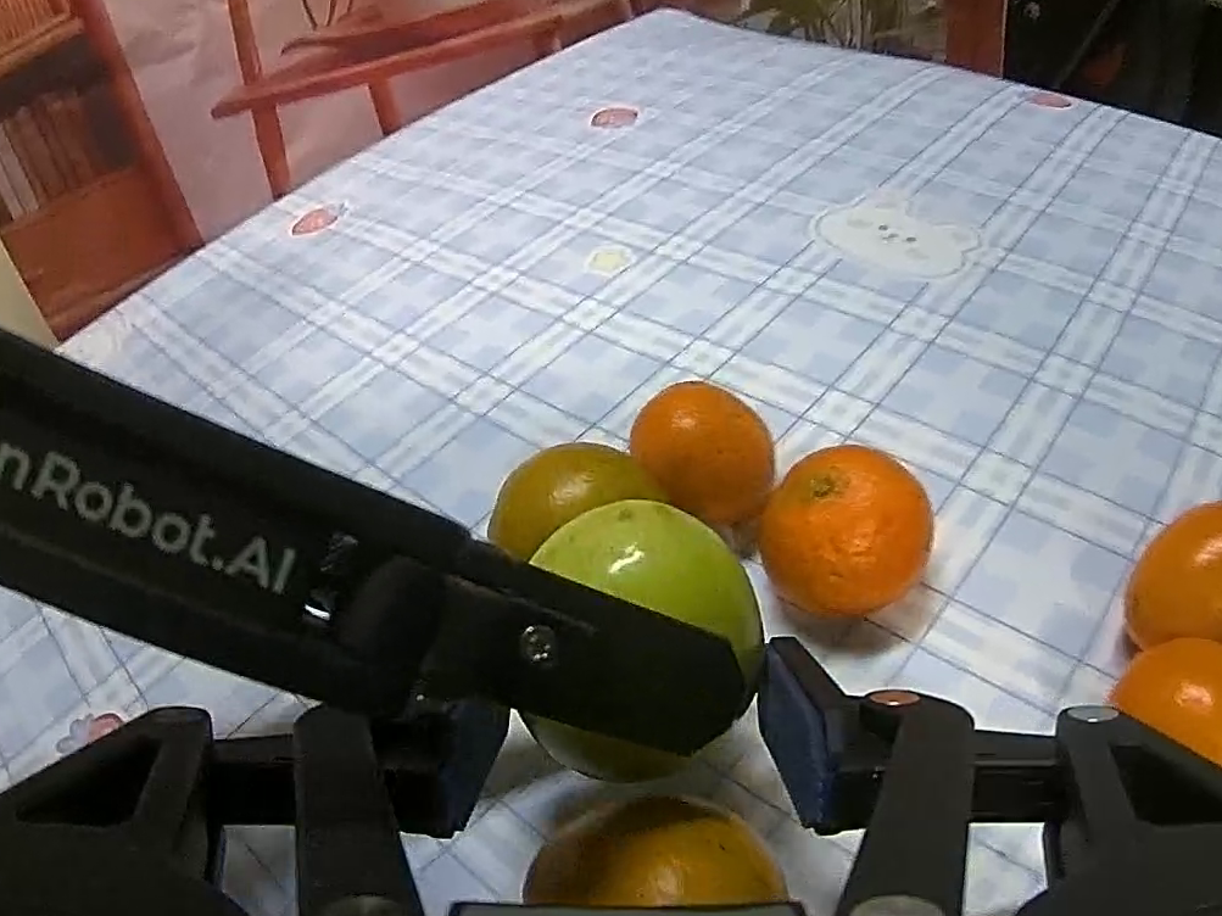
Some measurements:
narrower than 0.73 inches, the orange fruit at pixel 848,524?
Nope
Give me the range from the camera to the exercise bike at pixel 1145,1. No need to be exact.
36 inches
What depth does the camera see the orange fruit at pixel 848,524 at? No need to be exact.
7 inches
